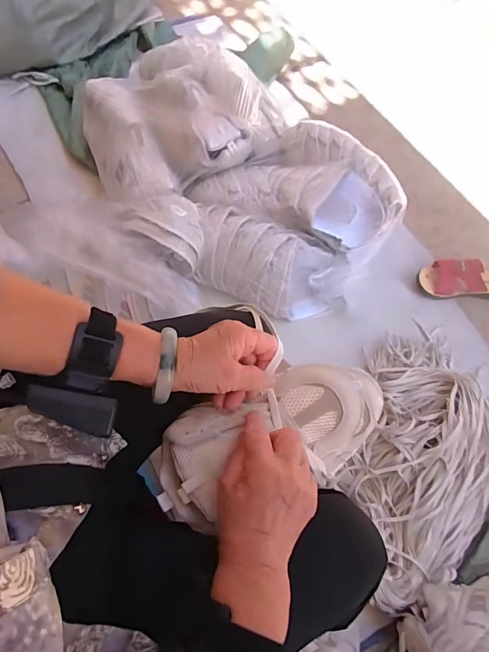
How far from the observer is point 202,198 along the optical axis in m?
0.894

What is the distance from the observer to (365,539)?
0.407m

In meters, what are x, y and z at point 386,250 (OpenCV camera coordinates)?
(0.328, -0.171, 0.992)

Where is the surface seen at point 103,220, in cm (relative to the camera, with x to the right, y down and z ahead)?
(-27.1, -19.8, 77.1)

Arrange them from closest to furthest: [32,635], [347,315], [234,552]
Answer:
[32,635]
[234,552]
[347,315]

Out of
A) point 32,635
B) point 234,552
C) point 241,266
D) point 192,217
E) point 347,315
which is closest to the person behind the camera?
point 32,635

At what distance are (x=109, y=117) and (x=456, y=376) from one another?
35.80 inches

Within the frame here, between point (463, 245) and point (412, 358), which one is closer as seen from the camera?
point (412, 358)

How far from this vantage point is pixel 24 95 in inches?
43.62

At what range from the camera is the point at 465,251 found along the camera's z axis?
3.601 feet

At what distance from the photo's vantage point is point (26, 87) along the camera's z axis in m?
1.117

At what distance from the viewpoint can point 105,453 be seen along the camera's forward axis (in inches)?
14.98

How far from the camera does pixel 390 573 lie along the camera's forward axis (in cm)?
68.1

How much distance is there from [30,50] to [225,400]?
3.959 feet

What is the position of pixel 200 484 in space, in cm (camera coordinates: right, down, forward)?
(-4.2, 14.9, 37.0)

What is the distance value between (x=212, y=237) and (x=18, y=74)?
2.659 ft

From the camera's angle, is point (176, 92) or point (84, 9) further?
point (84, 9)

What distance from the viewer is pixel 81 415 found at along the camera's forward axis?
0.310m

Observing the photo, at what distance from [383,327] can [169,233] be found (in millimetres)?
533

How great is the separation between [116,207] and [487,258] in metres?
0.912

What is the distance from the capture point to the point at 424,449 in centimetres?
75.2

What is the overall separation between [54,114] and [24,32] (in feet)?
0.669

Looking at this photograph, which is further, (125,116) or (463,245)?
(463,245)
